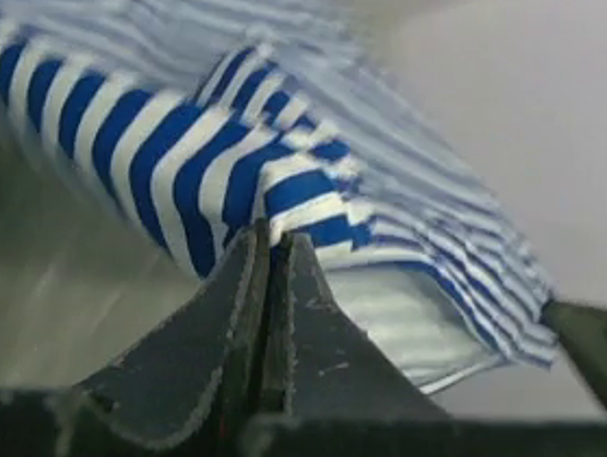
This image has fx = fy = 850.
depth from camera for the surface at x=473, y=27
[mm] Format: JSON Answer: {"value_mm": 933}
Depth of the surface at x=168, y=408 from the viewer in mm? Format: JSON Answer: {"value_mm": 75}
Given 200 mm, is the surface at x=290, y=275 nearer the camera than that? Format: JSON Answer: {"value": true}
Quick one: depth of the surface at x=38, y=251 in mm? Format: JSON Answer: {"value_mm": 510}
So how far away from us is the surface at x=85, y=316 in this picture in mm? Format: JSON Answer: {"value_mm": 532}
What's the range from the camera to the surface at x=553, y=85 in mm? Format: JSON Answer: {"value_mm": 879}
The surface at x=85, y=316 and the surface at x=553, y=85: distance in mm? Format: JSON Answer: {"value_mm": 564}
